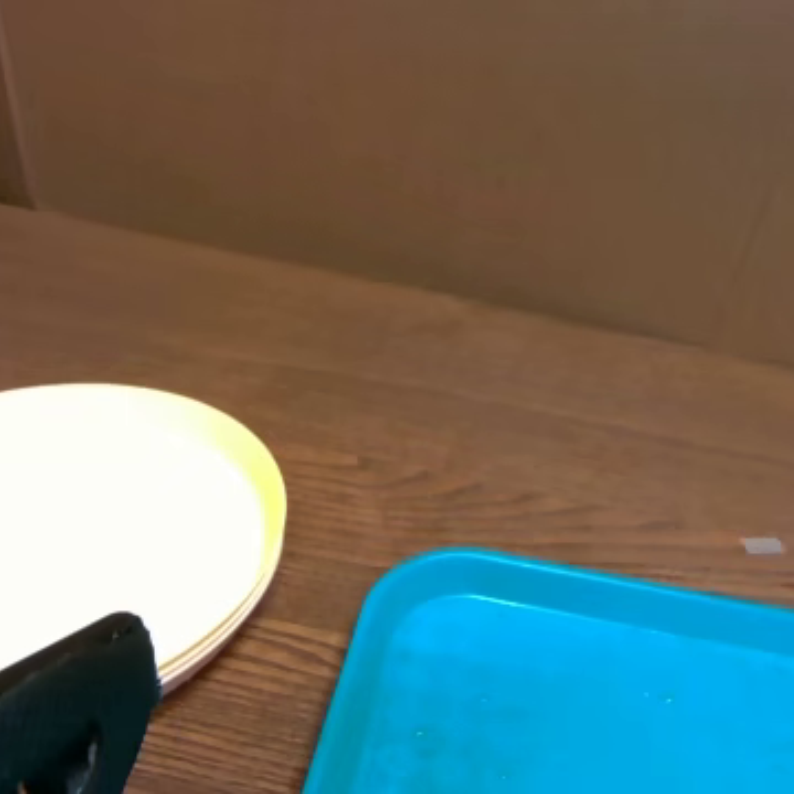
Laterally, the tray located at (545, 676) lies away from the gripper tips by 2 cm right.
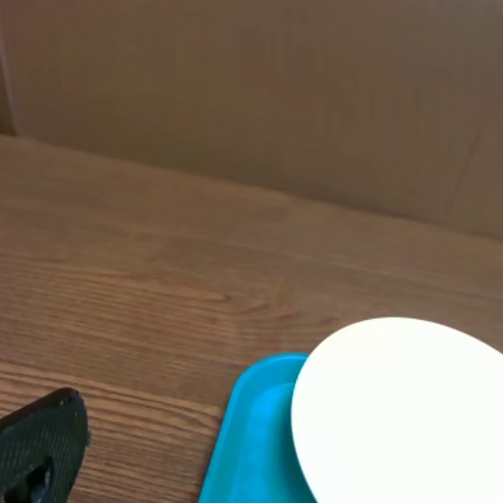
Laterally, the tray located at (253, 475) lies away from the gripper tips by 3 cm left.
